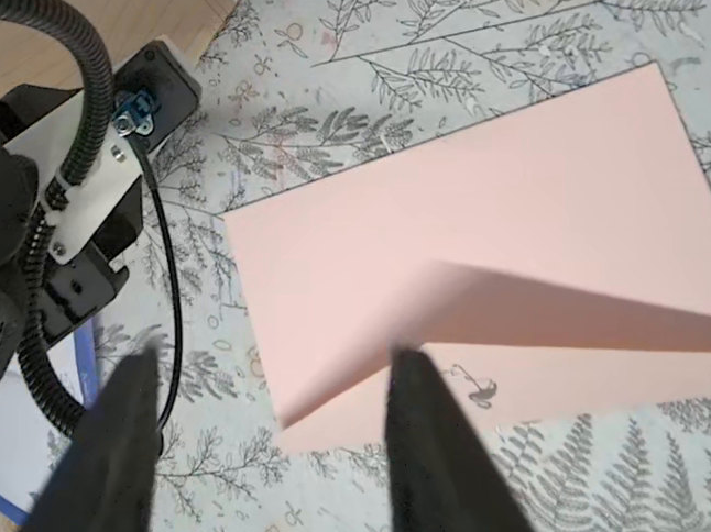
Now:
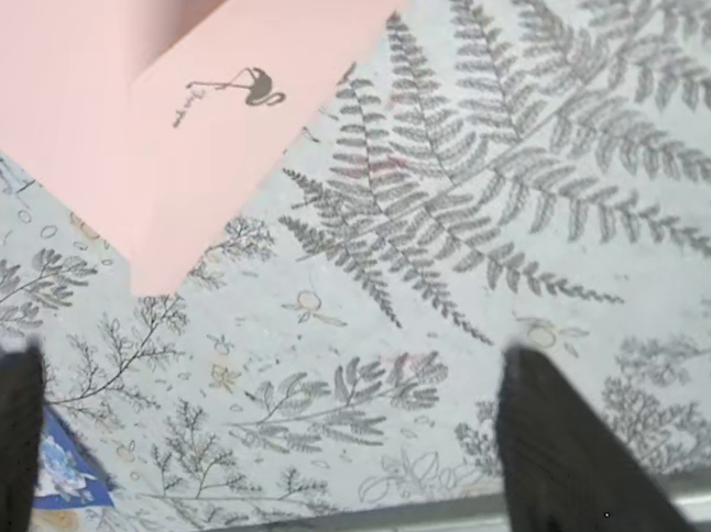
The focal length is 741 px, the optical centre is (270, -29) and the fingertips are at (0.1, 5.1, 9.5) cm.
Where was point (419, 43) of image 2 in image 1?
[592, 441]
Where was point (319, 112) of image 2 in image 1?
[496, 429]
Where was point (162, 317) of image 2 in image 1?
[261, 463]
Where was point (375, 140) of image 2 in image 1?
[520, 472]
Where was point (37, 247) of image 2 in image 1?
[203, 348]
